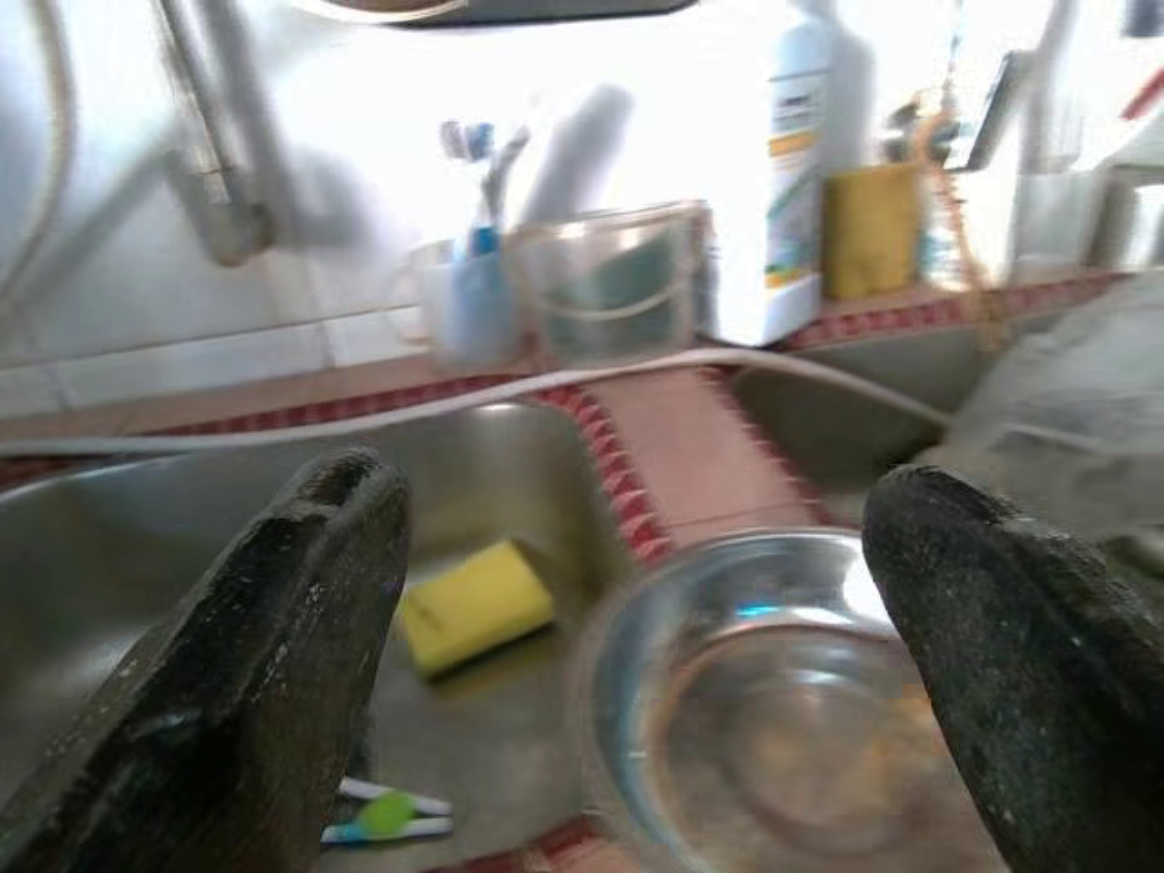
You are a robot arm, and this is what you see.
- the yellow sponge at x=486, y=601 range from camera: 19.3 inches.
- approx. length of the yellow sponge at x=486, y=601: 3.7 inches.
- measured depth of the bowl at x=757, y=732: 8.9 inches.
